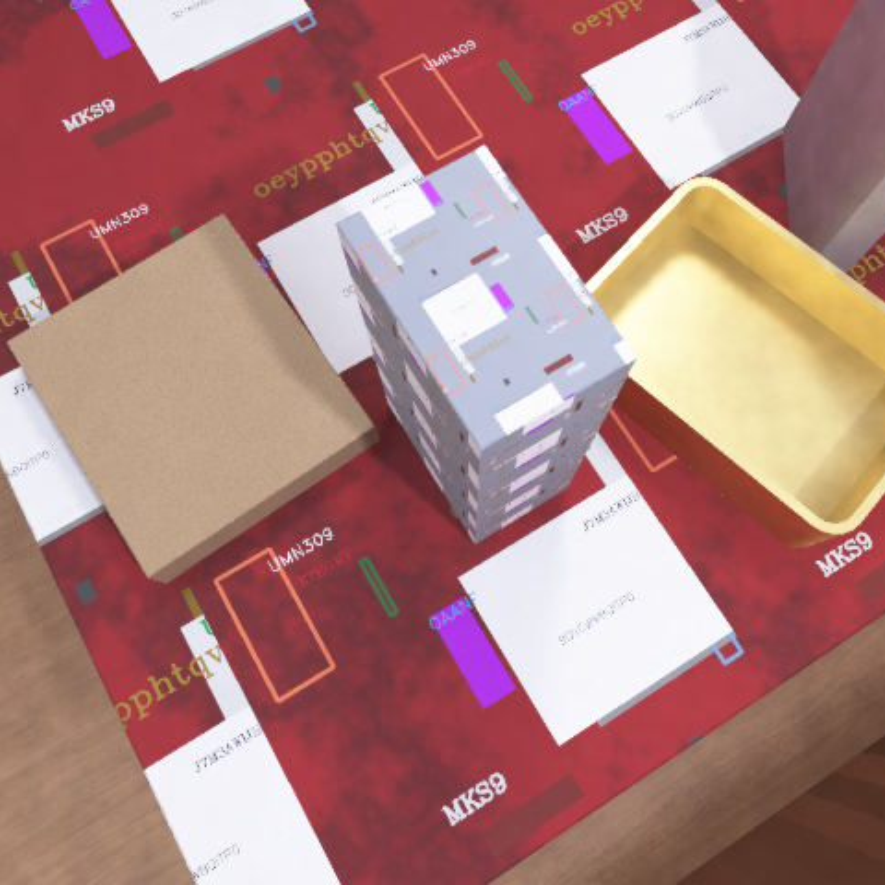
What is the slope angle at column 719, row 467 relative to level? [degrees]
90
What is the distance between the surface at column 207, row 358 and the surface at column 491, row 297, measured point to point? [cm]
26.1
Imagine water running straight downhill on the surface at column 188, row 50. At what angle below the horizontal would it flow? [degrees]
0
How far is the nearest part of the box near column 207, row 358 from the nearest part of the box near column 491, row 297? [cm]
1.7
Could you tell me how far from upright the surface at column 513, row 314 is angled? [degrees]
90
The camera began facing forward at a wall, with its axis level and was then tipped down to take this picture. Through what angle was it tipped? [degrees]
74
